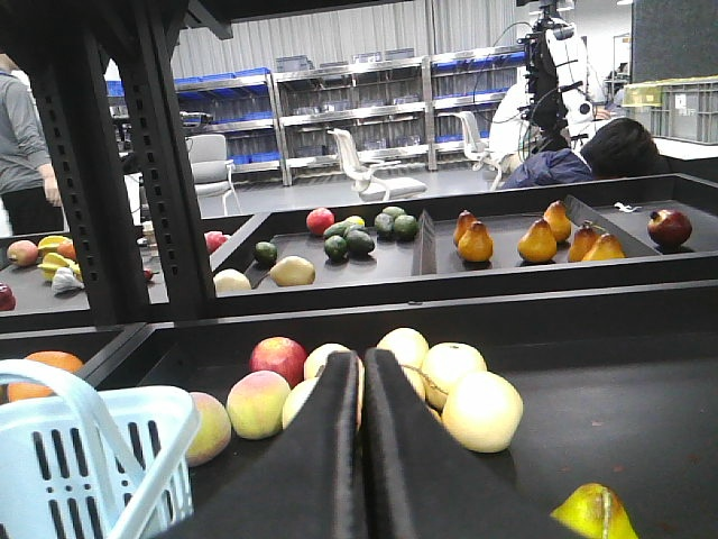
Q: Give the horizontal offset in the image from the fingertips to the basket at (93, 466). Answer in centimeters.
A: Left by 15 centimeters
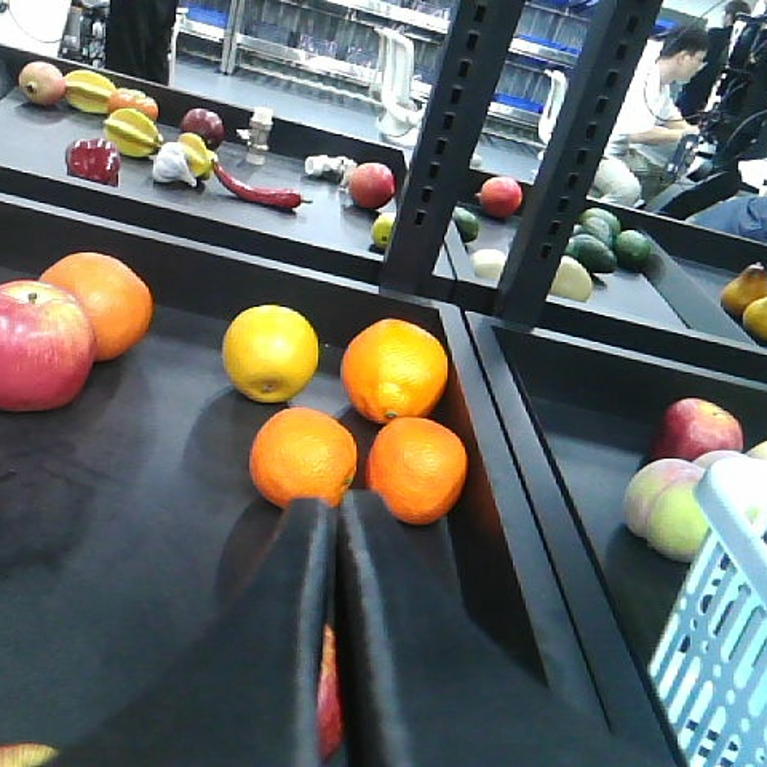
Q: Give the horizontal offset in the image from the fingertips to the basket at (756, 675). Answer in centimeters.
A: Right by 20 centimeters
